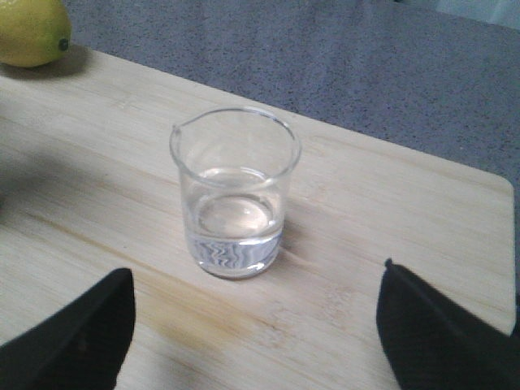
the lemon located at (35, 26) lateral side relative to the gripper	left
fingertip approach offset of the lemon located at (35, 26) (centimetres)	17.8
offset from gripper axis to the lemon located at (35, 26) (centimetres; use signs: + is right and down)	(-14.3, -7.6)
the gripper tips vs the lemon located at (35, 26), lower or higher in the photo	lower
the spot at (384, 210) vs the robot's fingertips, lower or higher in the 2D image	higher
